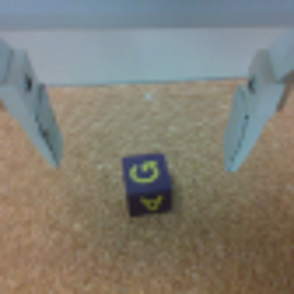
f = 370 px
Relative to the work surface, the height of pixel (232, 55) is 1.6cm.
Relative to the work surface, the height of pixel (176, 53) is 1.9cm.
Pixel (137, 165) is 3.6cm above the work surface.
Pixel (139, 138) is 0.0cm above the work surface.
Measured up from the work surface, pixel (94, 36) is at 3.4cm.
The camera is 26.8cm above the work surface.
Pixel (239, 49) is 2.0cm above the work surface.
